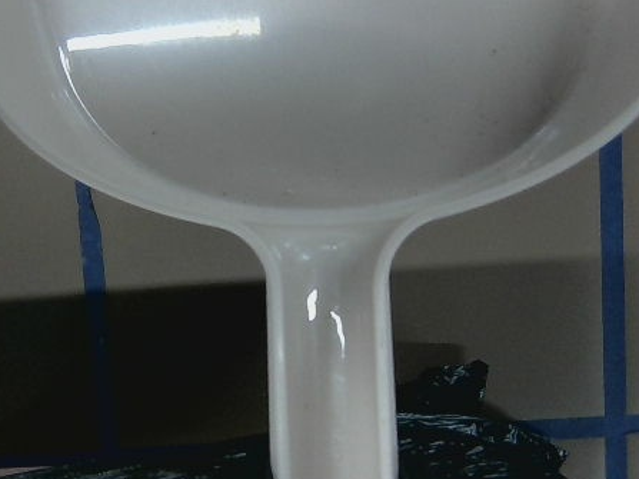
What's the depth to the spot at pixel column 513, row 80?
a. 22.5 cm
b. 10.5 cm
a. 22.5 cm
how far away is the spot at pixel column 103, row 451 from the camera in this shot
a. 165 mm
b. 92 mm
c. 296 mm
c. 296 mm
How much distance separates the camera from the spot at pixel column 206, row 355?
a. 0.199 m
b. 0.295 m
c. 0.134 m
b. 0.295 m
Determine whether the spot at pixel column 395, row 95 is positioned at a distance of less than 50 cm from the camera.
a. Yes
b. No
a. Yes
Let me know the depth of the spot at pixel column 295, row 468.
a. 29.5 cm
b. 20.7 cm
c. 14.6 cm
c. 14.6 cm
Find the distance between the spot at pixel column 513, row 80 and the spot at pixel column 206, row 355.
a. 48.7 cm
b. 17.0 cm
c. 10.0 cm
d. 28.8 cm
b. 17.0 cm
